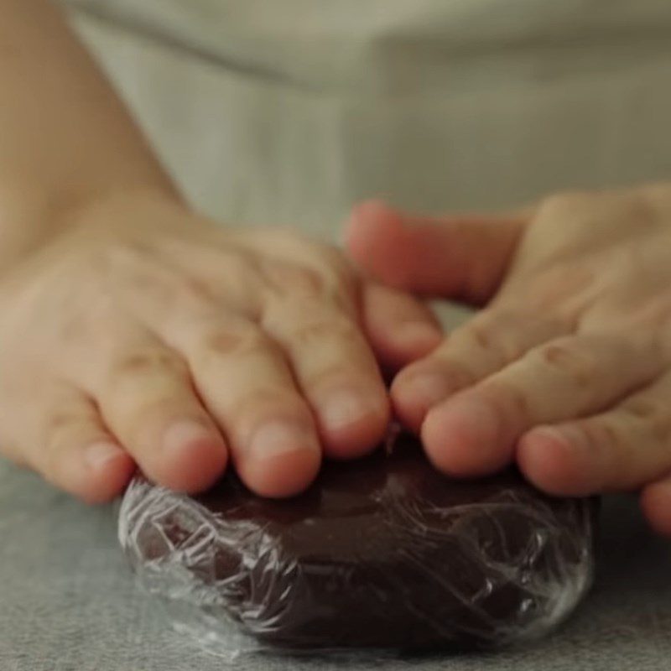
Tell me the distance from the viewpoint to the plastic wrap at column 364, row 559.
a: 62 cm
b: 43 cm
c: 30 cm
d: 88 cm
b
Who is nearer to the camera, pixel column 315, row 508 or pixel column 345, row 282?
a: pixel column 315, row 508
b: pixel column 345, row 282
a
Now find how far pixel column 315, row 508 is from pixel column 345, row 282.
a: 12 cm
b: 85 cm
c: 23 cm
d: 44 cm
a
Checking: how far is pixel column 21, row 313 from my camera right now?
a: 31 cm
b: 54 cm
b
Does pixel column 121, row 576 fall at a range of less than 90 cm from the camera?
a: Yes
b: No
a
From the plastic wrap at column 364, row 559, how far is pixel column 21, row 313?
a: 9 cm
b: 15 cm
b
